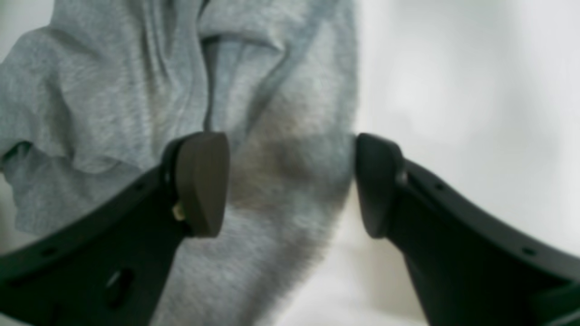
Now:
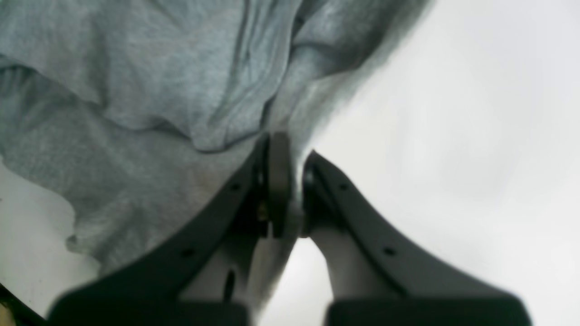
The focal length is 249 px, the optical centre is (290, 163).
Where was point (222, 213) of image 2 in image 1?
on the gripper
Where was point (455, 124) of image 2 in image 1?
[502, 137]
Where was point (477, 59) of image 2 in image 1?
[524, 26]
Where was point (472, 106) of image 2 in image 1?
[528, 103]
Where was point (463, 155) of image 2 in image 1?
[524, 185]
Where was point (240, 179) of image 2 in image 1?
on the gripper
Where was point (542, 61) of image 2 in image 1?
out of view
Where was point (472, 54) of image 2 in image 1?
[513, 18]
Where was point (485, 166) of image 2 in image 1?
[569, 198]
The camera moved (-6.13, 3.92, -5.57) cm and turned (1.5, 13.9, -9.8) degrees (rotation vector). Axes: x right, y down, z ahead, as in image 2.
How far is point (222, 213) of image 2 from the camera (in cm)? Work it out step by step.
Match in image 1: it moves with the camera, so can't triangulate
Estimated depth ≈ 7.2 cm
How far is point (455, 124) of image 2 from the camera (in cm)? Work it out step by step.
Match in image 1: (502, 137)
Lens distortion: small
Without the rotation = (502, 137) rotated by (-1.5, -13.9, 9.8) degrees = (415, 173)
Parallax in y = 173 - 124 = 49 px
Pixels from centre = 173 - 163 = 10 px
Depth = (focal length * move down - pixels from centre * move ahead) / parallax = (249 * 3.92 - 10 * (-5.57)) / 49 = (976.08 - (-55.7)) / 49 = 1031.78 / 49 = 21.1 cm
